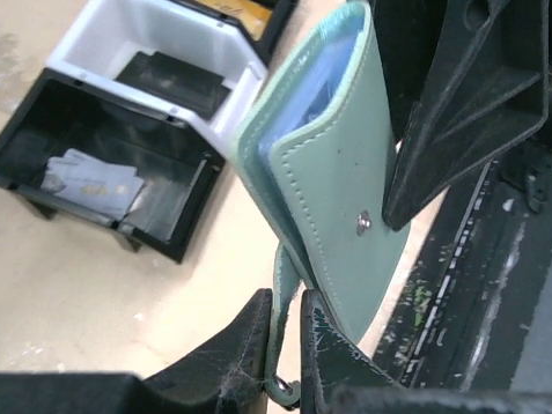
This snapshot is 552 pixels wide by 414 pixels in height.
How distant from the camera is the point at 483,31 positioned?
5.43 inches

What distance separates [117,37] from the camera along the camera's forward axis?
1.717 feet

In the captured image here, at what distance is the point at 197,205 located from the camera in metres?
0.454

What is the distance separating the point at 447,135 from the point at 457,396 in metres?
0.145

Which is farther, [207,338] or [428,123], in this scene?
[207,338]

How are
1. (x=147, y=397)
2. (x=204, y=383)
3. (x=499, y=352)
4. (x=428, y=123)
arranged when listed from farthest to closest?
(x=499, y=352), (x=428, y=123), (x=204, y=383), (x=147, y=397)

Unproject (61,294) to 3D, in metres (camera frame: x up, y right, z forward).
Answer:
(-0.084, -0.205, 0.445)

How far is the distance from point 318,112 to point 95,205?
397 millimetres

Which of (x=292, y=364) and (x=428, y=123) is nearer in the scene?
(x=292, y=364)

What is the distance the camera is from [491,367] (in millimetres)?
460

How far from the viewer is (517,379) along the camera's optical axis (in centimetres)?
45.8

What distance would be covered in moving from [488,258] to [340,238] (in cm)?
43.5

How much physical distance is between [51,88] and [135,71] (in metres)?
0.113

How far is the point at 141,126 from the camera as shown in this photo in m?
0.460

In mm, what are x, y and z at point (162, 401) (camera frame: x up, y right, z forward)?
(-16, -9, 37)

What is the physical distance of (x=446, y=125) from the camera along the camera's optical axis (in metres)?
0.160

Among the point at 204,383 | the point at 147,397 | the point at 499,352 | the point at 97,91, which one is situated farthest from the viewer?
the point at 499,352

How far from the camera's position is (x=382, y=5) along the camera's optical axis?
170 mm

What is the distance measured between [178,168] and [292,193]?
0.402 metres

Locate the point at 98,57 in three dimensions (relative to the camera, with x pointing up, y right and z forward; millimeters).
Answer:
(160, -189, 504)

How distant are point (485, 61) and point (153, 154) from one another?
399 mm

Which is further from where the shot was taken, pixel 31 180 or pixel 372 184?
pixel 31 180

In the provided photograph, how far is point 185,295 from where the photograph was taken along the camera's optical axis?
1.500 ft
